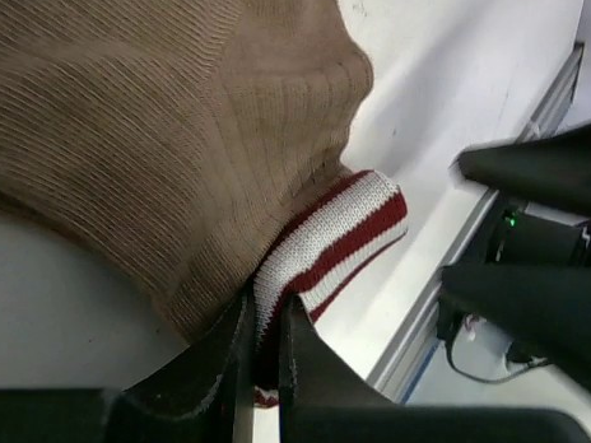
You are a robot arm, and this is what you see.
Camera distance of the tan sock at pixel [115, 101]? approx. 8.6 centimeters
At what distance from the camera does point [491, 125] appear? approx. 34.1 centimeters
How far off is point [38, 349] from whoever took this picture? approx. 9.8 centimeters
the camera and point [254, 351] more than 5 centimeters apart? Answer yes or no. yes
